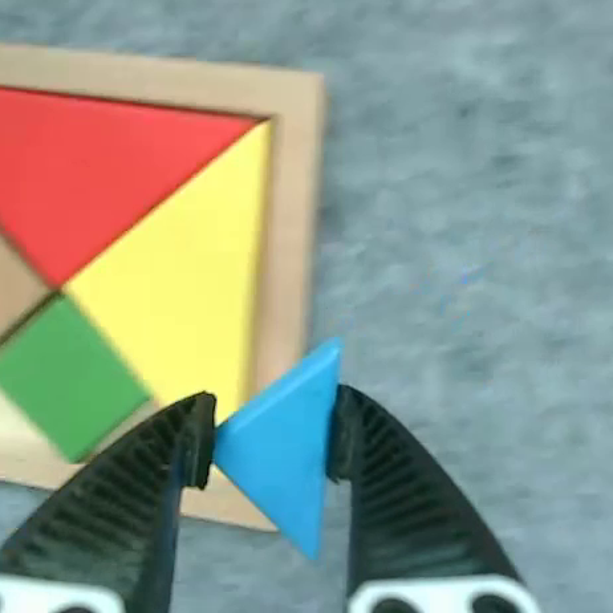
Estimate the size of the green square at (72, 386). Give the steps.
Physical span ≈ 3.5 cm
Opposite edges: (21, 329), (111, 429)
Apparent span = √((111 - 21)² + (429 - 329)²) = 135 px
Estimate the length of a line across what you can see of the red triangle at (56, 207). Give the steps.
Physical span ≈ 4.6 cm
Opposite edges: (47, 282), (70, 96)
Apparent span = √((70 - 47)² + (282 - 96)²) = 187 px
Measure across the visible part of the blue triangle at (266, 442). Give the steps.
Physical span ≈ 2.2 cm
Opposite edges: (217, 437), (326, 449)
Apparent span = √((326 - 217)² + (449 - 437)²) = 110 px
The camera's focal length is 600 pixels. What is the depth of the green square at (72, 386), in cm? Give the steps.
Depth = focal length · physical span / apparent span = 600 · 3.5 / 135 = 15.6 cm
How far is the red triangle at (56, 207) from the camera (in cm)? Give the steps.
Depth = focal length · physical span / apparent span = 600 · 4.6 / 187 = 14.8 cm
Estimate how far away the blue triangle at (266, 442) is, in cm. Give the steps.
Depth = focal length · physical span / apparent span = 600 · 2.2 / 110 = 12.0 cm
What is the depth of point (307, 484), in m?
0.119
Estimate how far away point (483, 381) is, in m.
0.150
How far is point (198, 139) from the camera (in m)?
0.140
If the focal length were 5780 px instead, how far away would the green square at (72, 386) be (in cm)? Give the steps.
Depth = focal length · physical span / apparent span = 5780 · 3.5 / 135 = 149.9 cm
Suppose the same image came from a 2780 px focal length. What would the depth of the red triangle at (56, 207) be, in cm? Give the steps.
Depth = focal length · physical span / apparent span = 2780 · 4.6 / 187 = 68.4 cm
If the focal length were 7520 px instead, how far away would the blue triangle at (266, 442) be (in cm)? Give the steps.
Depth = focal length · physical span / apparent span = 7520 · 2.2 / 110 = 150.4 cm
